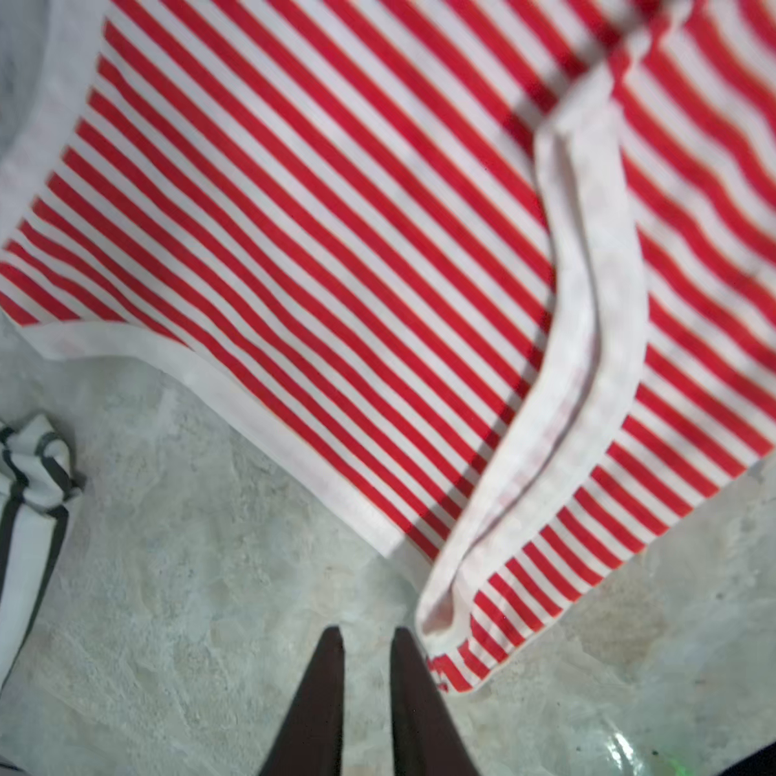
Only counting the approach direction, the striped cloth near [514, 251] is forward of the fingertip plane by 0.069m.
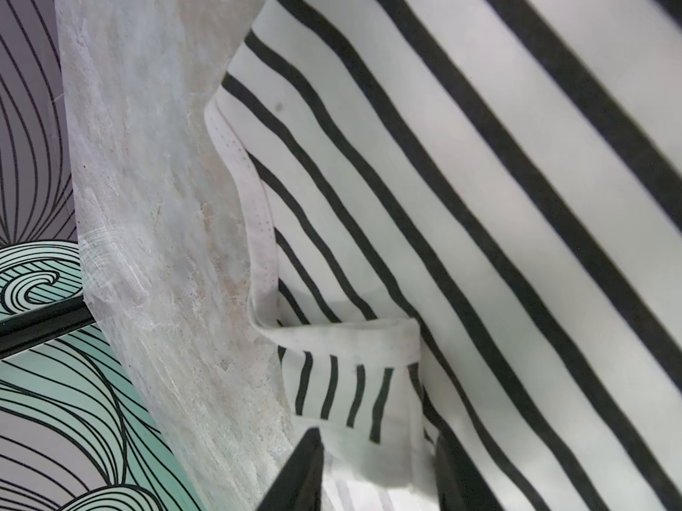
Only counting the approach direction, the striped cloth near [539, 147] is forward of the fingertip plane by 0.016m.
